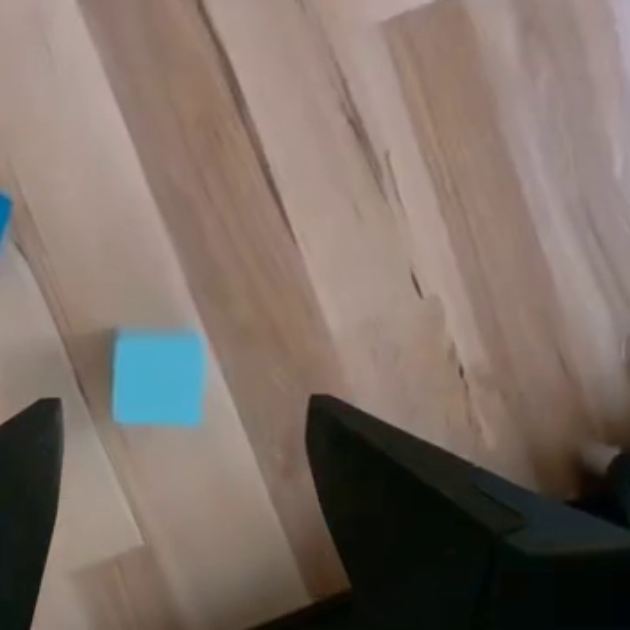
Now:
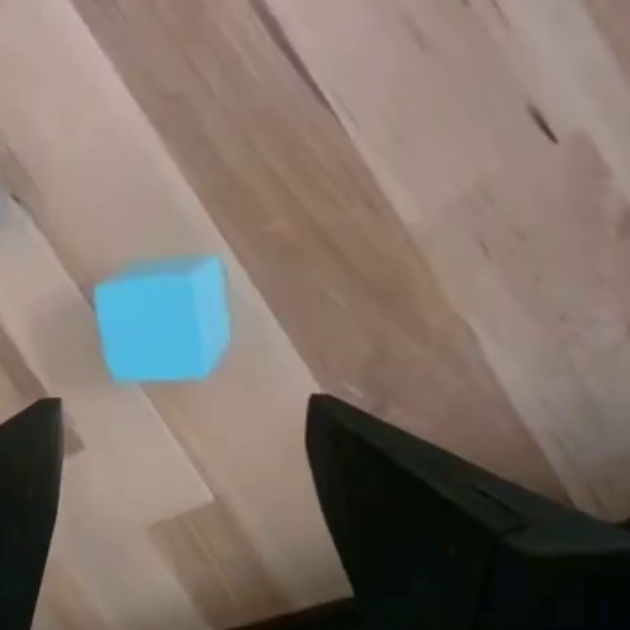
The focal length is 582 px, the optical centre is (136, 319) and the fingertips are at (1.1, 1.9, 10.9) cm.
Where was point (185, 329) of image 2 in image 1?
[192, 383]
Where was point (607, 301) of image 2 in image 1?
[437, 403]
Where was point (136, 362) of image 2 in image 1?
[140, 405]
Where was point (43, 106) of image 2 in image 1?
[70, 178]
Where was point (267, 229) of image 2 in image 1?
[236, 318]
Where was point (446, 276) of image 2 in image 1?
[349, 372]
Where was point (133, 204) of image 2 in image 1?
[130, 276]
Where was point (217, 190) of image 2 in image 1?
[202, 279]
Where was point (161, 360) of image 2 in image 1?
[165, 406]
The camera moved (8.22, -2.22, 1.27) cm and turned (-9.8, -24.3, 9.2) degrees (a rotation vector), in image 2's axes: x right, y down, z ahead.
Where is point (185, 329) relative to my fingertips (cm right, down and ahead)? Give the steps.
Match in image 1: (192, 383)
Lens distortion: small
Without the rotation = (192, 383) rotated by (9.8, 24.3, -9.2) degrees = (471, 251)
Parallax in x = 471 - 185 = 286 px
Pixels from centre = 471 - 136 = 335 px
Depth = (focal length × move right - pixels from centre × move ahead) / parallax = (582 × 8.22 - 335 × 1.27) / 286 = (4784.04 - 425.45) / 286 = 4358.59 / 286 = 15.2 cm
Right of the camera = (x - centre x) × depth / focal length = (185 - 136) × 15.2 / 582 = 1.3 cm
Down from the camera = (y - centre y) × depth / focal length = (329 - 319) × 15.2 / 582 = 0.3 cm
From the fingertips = (right, down, depth) - fingertips = (1.3, 0.3, 15.2) - (1.1, 1.9, 10.9) = (0.2, -1.6, 4.3) cm
Between the fingers? no
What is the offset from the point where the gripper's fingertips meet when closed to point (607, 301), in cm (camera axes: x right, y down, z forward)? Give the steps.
Match in image 1: (437, 403)
Lens distortion: small
Without the rotation = (437, 403) rotated by (9.8, 24.3, -9.2) degrees = (875, 220)
Parallax in x = 875 - 607 = 268 px
Pixels from centre = 875 - 136 = 739 px
Depth = (focal length × move right - pixels from centre × move ahead) / parallax = (582 × 8.22 - 739 × 1.27) / 268 = (4784.04 - 938.53) / 268 = 3845.51 / 268 = 14.3 cm
Right of the camera = (x - centre x) × depth / focal length = (607 - 136) × 14.3 / 582 = 11.6 cm
Down from the camera = (y - centre y) × depth / focal length = (301 - 319) × 14.3 / 582 = -0.4 cm
From the fingertips = (right, down, depth) - fingertips = (11.6, -0.4, 14.3) - (1.1, 1.9, 10.9) = (10.5, -2.3, 3.4) cm
Between the fingers? no
